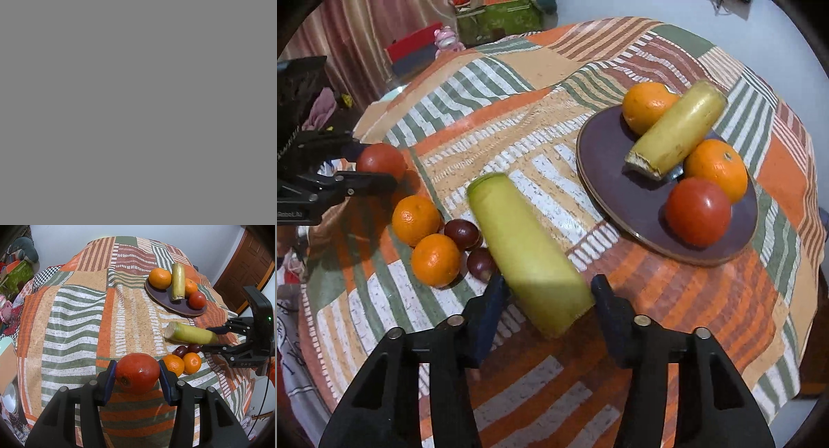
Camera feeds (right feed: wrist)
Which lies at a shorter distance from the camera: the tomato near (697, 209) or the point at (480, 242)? The tomato near (697, 209)
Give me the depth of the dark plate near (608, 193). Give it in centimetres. Approximately 15.2cm
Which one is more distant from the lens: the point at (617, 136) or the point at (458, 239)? The point at (617, 136)
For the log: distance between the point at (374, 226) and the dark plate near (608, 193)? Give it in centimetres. Approximately 19.6cm
